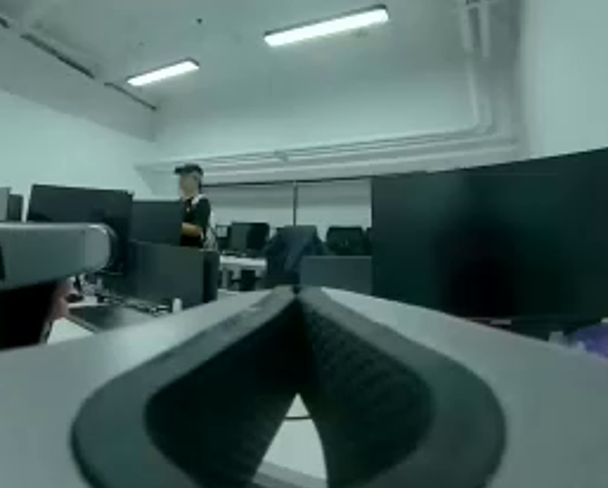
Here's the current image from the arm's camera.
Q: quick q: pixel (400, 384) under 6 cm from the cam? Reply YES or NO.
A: NO.
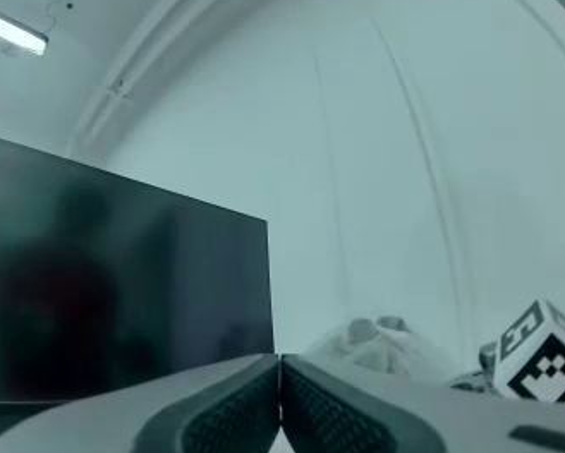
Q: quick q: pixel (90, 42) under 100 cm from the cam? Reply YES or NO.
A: NO.
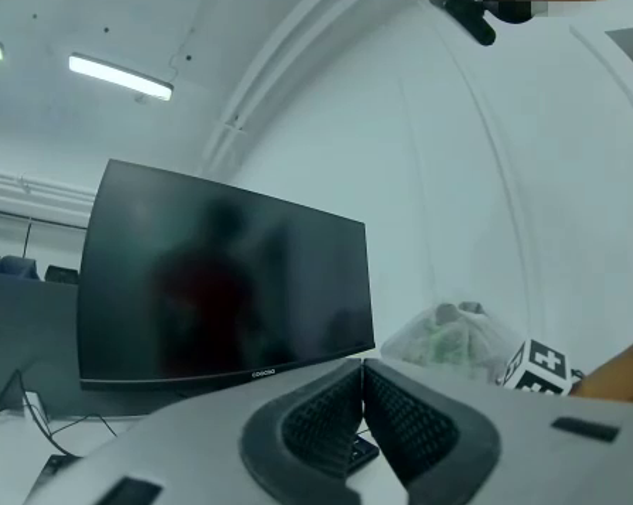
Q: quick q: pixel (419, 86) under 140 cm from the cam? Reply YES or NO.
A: YES.
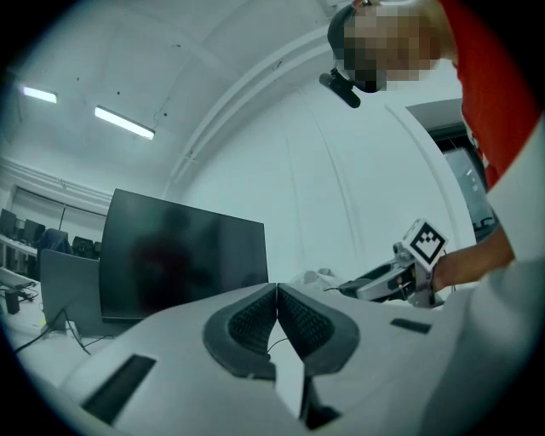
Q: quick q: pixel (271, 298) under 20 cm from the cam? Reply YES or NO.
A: YES.
